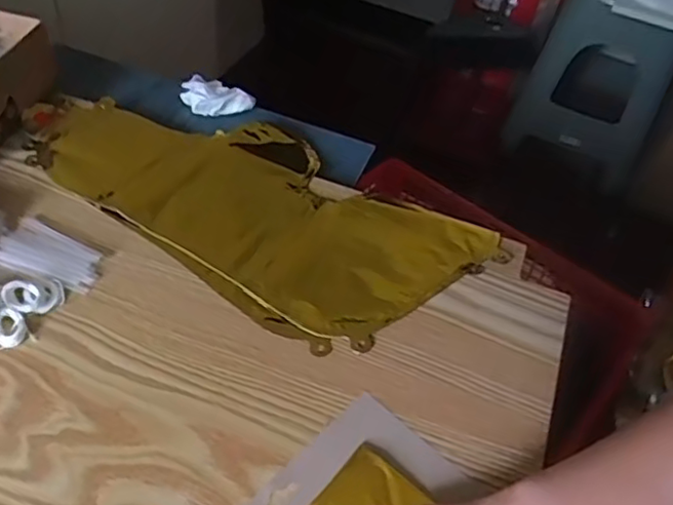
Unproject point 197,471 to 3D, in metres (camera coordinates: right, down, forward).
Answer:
(-0.088, 0.139, 0.400)

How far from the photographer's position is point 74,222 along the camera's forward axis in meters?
0.533

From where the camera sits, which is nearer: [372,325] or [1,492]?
[1,492]

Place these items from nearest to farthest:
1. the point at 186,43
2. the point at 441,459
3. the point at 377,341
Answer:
the point at 441,459 < the point at 377,341 < the point at 186,43

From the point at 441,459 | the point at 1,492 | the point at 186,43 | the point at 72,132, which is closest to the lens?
the point at 1,492

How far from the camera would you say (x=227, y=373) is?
0.451m

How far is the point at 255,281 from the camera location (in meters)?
0.506

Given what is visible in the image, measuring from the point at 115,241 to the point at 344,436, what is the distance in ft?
0.825

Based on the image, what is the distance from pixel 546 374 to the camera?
1.588ft

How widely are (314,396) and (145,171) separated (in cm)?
26.9

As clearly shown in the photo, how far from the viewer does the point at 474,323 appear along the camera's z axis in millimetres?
509

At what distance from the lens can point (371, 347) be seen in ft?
1.575

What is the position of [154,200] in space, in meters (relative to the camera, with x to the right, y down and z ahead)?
(-0.160, -0.045, 0.551)

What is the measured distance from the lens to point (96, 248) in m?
0.516

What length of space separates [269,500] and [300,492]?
20 mm

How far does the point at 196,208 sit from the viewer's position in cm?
54.5

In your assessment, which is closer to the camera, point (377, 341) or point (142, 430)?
point (142, 430)

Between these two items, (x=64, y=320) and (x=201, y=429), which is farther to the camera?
(x=64, y=320)

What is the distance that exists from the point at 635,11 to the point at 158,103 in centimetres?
149.6

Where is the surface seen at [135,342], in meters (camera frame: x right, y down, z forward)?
(-0.147, 0.066, 0.460)

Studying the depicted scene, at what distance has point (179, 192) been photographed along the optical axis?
55.8 cm

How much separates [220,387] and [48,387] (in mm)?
116

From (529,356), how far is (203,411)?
248 mm
